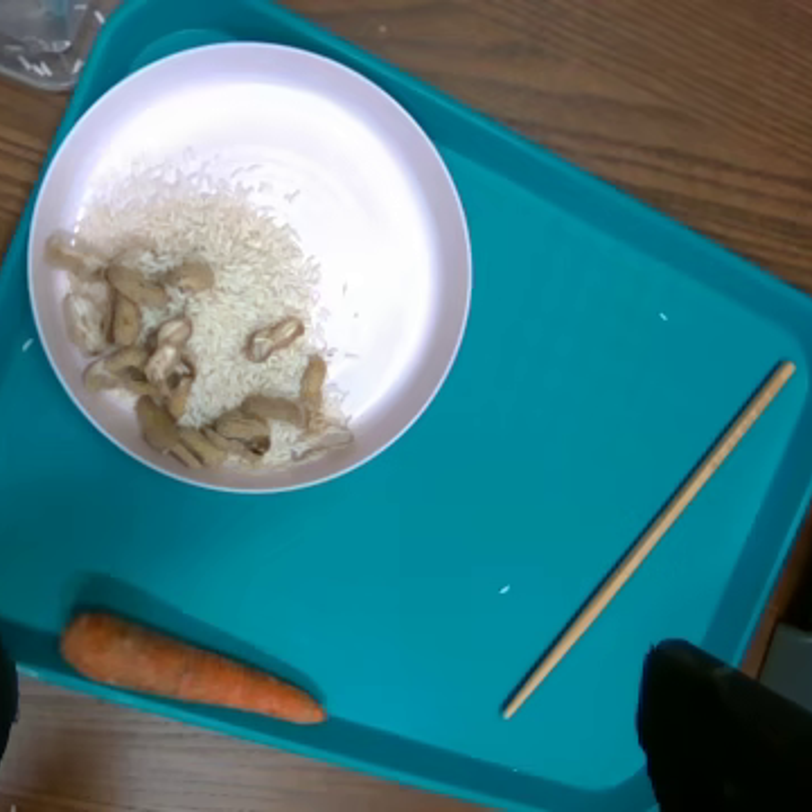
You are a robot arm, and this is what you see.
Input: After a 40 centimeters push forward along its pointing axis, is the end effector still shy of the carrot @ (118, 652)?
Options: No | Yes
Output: No
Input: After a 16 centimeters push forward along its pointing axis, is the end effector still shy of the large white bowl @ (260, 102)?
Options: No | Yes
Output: Yes
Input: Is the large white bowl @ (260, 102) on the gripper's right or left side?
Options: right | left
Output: left
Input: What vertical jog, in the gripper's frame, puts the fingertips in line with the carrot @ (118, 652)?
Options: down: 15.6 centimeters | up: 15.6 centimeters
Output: down: 15.6 centimeters
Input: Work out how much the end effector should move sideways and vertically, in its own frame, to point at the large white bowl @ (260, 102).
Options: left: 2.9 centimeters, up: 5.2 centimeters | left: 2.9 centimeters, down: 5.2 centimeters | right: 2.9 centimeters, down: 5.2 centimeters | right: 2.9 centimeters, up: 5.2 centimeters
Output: left: 2.9 centimeters, up: 5.2 centimeters
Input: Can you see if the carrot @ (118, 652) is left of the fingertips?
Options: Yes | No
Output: Yes
